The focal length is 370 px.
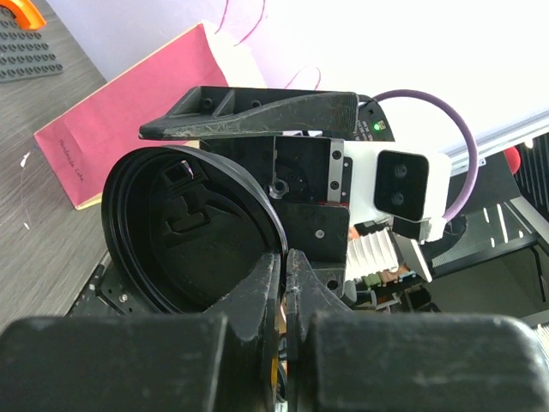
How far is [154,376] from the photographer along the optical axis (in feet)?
0.101

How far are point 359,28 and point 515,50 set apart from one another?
294 mm

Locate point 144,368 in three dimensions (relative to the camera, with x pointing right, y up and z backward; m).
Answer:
(-0.011, -0.014, -0.031)

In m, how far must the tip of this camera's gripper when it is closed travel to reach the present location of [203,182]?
0.042

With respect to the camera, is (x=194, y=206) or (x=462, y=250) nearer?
(x=194, y=206)

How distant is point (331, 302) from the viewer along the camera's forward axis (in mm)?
87

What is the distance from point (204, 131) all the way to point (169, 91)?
291 millimetres

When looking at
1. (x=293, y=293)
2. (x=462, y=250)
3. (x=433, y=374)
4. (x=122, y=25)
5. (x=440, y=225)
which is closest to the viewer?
(x=433, y=374)

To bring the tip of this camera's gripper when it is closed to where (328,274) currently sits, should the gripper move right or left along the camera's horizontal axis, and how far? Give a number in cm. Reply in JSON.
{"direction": "right", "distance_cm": 3.2}

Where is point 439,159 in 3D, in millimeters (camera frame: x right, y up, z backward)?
(100, 28, -220)

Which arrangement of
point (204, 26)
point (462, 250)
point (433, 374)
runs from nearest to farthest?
point (433, 374)
point (204, 26)
point (462, 250)

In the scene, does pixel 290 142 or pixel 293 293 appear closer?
pixel 293 293

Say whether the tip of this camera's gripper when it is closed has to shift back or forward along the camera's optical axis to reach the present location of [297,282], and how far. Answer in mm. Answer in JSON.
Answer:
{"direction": "back", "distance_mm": 49}

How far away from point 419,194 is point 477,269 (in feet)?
15.214

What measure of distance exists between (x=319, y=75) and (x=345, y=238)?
53.4cm

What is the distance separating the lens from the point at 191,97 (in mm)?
217

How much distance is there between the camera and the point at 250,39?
0.679m

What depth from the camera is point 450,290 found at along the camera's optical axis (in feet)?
13.760

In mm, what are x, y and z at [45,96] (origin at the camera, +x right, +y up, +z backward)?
(-324, 155, -532)

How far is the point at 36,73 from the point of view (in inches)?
20.56

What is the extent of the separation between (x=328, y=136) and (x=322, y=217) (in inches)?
2.08

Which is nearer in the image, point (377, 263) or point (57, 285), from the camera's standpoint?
point (57, 285)

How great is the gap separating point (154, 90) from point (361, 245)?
0.564 metres

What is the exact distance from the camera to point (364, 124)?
298 millimetres

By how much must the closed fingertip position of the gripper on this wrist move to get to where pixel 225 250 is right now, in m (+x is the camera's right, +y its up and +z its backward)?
(-0.023, 0.000, -0.008)

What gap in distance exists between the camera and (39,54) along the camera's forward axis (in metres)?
0.540

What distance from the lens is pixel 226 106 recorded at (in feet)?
0.697
